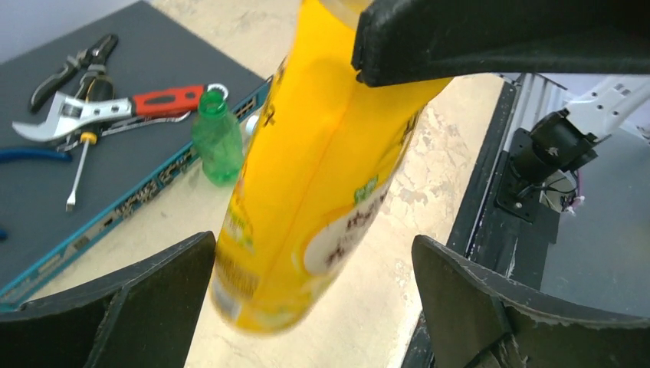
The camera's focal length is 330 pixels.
The distance from the camera to the orange-yellow plastic bottle at 335,128 is 8.4 cm.
The range from the camera to the small green plastic bottle at 218,139 is 39.7 cm.
The real-world width of the small green plastic bottle at 218,139 is close to 5.8 cm.
The straight-line distance between the orange-yellow plastic bottle at 335,128 and the screwdriver at 100,88 is 49.4 cm.
